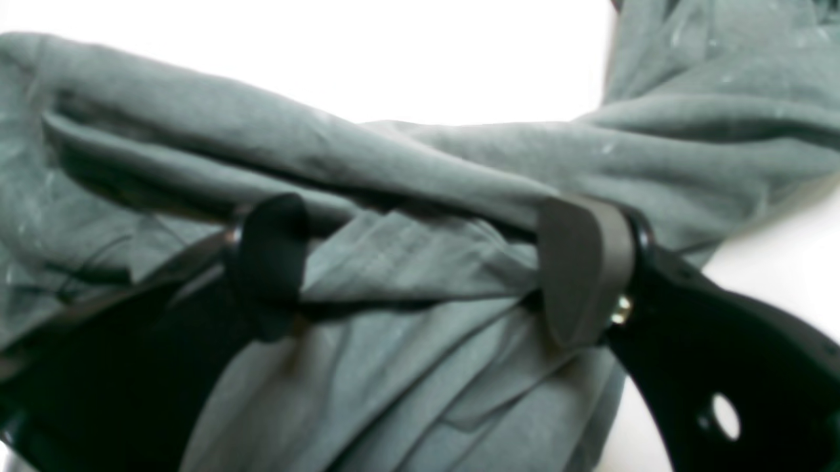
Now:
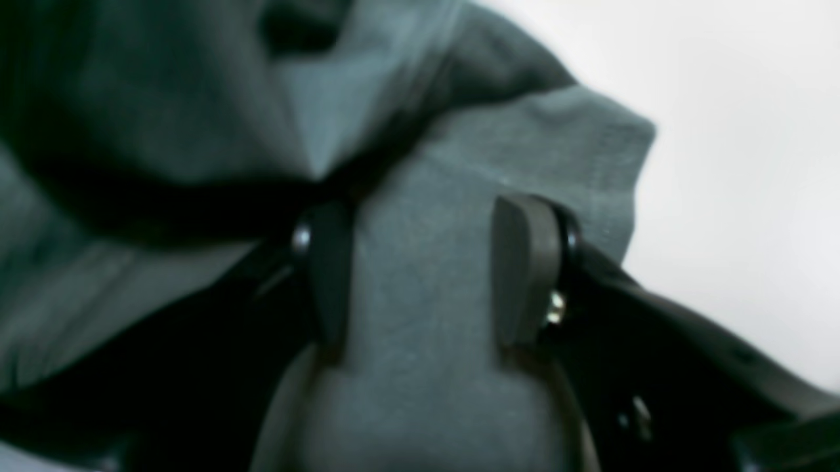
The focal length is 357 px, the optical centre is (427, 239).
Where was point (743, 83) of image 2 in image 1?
[810, 258]
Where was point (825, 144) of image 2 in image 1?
out of view
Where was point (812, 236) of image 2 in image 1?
out of view
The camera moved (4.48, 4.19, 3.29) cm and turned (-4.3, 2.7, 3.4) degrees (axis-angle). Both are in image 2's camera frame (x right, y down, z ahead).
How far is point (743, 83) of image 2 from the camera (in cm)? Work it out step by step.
In image 1: (810, 258)
Lens distortion: too large to triangulate
Estimated depth ≈ 12.2 cm
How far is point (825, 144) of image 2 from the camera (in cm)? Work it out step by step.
In image 1: out of view, so can't triangulate
Estimated depth ≈ 12.2 cm
